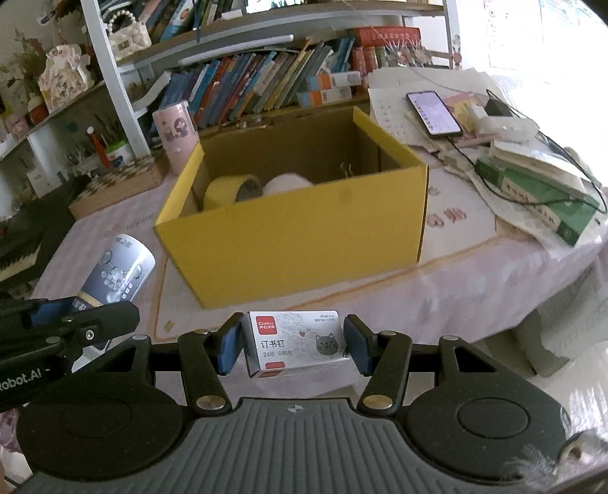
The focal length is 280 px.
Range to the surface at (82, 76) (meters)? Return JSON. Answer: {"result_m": 0.485}
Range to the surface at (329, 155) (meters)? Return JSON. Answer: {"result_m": 0.412}
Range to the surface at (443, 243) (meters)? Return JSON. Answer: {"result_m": 0.304}
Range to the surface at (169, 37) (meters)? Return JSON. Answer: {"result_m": 0.539}
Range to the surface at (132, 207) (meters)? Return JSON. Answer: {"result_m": 0.552}
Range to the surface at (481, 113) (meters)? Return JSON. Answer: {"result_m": 0.438}
